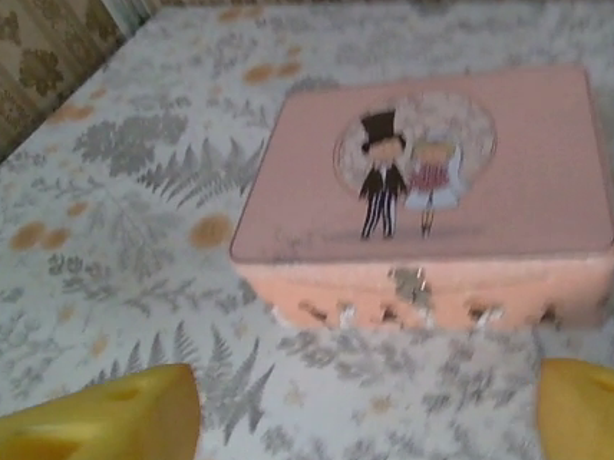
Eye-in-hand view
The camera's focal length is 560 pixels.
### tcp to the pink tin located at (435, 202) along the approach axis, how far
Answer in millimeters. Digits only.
248

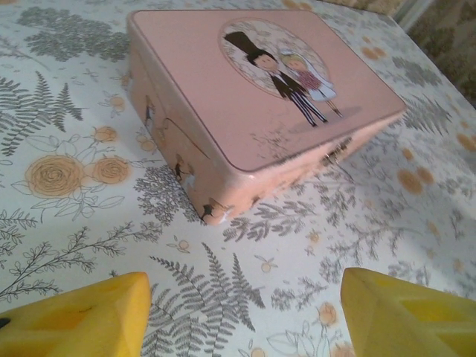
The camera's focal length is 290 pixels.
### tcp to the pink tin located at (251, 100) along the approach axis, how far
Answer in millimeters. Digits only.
164

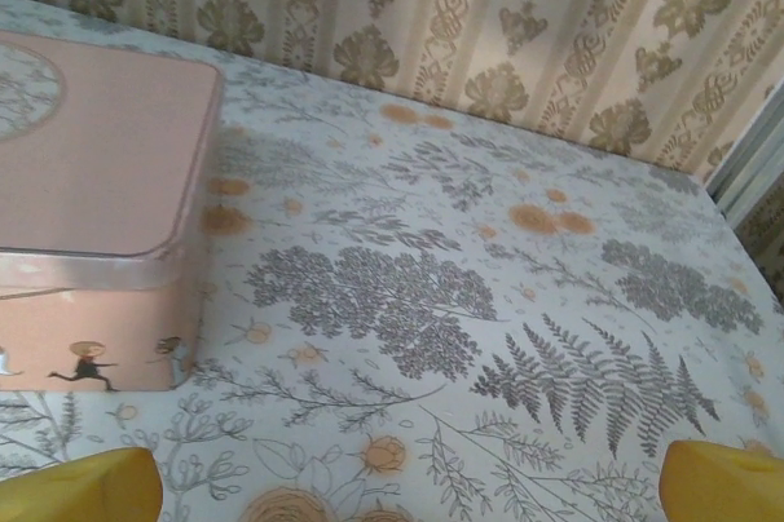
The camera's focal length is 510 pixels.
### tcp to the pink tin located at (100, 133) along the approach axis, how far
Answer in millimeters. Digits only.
163

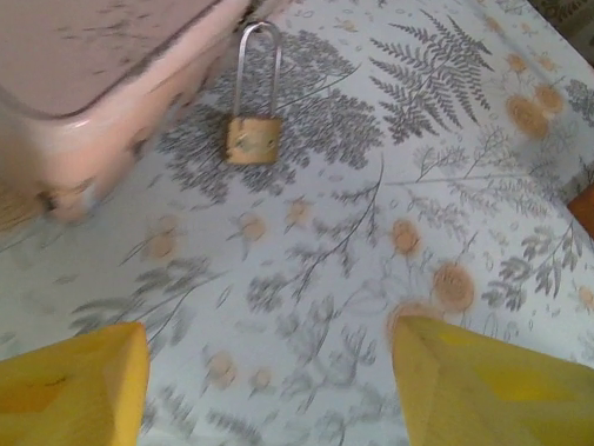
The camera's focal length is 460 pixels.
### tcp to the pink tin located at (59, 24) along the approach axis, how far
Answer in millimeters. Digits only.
88

